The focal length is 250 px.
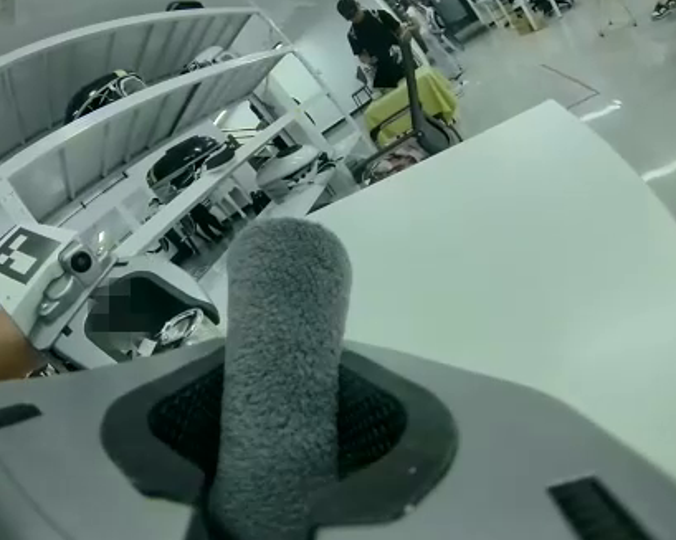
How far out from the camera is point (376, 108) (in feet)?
5.916

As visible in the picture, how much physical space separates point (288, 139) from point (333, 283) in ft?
7.647

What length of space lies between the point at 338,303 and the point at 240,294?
1.21 inches

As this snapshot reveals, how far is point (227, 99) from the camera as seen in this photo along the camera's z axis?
1390 millimetres

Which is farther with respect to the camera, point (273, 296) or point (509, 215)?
point (509, 215)

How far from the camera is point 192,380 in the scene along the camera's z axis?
0.066 metres

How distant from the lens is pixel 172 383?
0.062 metres

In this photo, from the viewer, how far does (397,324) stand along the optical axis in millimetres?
250

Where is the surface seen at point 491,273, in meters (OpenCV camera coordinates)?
(0.137, 0.007, 0.218)

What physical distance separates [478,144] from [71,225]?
661.4 centimetres

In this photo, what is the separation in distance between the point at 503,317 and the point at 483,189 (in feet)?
0.571

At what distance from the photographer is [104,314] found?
151mm

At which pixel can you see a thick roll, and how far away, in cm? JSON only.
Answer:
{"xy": [280, 349], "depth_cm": 6.8}

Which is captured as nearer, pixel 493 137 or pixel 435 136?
pixel 493 137

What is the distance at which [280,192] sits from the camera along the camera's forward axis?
4.587 ft

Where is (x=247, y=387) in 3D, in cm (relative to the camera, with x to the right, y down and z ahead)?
(-2.4, 3.4, 6.6)

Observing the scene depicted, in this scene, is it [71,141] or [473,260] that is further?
[71,141]

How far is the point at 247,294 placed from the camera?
0.075m
